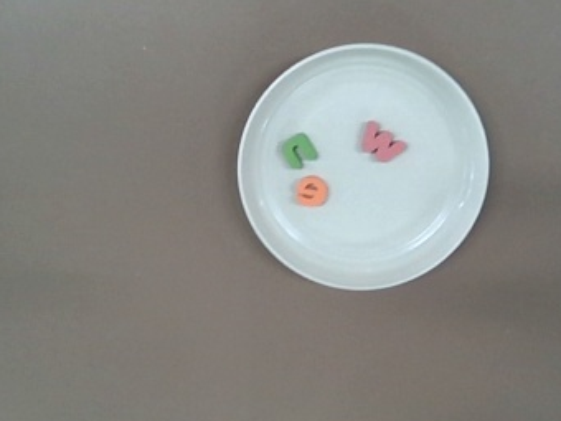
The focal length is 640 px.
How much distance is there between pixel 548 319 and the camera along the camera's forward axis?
0.55m

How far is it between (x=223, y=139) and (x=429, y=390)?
0.959 feet

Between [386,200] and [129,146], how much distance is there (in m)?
0.22

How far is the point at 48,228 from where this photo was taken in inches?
22.25

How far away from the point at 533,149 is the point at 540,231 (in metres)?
0.07

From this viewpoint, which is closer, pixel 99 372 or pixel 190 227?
pixel 190 227

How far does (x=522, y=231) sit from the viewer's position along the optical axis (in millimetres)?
531

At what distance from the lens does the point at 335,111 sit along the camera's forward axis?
51.5cm

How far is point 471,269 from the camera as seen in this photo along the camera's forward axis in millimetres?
543

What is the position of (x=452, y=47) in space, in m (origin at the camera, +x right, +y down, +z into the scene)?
(0.136, -0.128, 0.498)

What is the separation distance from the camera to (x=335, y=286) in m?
0.54

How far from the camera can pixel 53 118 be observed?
0.54 metres

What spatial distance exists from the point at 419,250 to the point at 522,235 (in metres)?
0.09

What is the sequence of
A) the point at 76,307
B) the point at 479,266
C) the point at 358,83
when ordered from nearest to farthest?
the point at 358,83 < the point at 479,266 < the point at 76,307

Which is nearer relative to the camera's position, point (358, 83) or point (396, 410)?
point (358, 83)

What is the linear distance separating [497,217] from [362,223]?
0.373 feet

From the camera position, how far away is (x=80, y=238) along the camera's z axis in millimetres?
565

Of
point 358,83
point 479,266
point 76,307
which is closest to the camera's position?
point 358,83

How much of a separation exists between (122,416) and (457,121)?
409mm

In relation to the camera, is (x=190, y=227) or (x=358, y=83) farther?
(x=190, y=227)

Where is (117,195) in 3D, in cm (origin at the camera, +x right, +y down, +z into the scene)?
(-13.8, -1.2, 55.2)

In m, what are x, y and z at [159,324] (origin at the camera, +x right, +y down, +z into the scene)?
(-0.109, 0.103, 0.581)

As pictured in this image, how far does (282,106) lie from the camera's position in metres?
0.51
